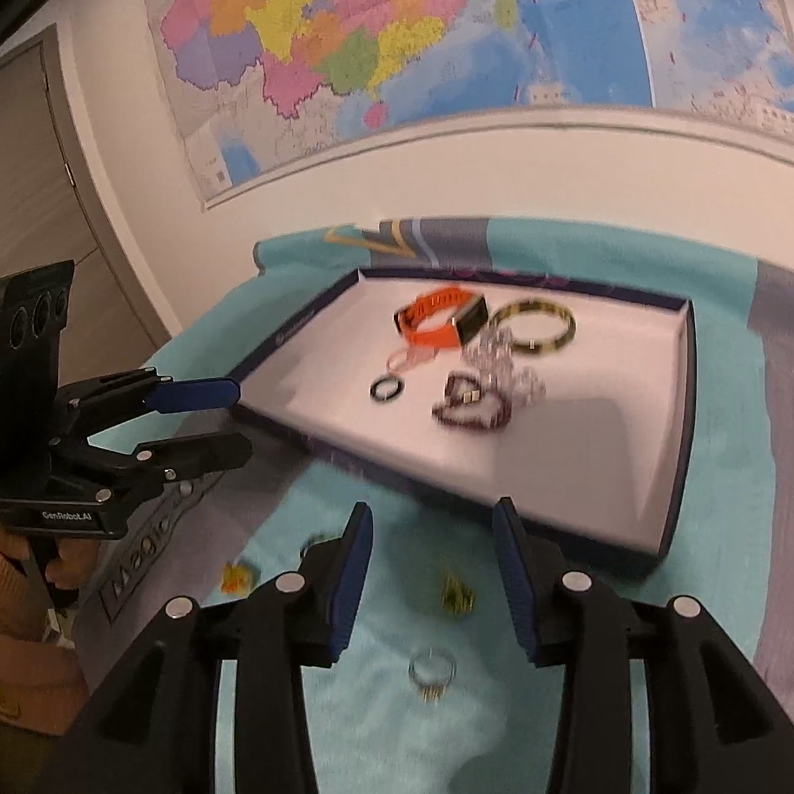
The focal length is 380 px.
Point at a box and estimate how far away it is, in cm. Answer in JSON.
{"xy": [591, 463], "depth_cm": 17.7}
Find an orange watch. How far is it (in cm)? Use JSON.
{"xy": [471, 315], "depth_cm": 25.9}
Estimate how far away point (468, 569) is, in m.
0.156
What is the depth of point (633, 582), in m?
0.130
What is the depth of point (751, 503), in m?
0.133
